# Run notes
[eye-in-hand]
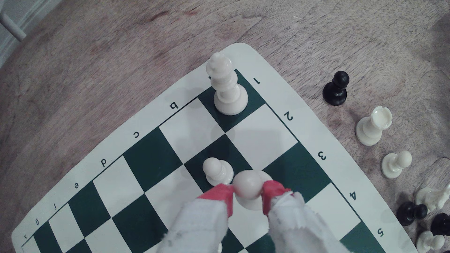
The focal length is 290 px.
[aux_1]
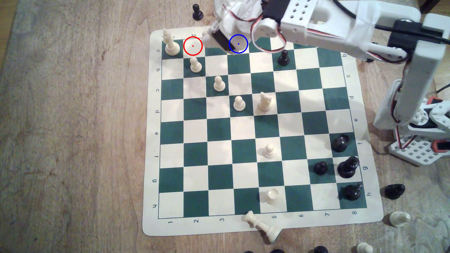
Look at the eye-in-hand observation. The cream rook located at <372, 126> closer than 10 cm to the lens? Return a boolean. false
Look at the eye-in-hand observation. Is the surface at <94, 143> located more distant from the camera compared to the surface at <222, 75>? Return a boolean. true
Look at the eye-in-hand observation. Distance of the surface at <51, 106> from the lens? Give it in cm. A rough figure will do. 24 cm
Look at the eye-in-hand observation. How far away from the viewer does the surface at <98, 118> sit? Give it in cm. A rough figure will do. 23 cm
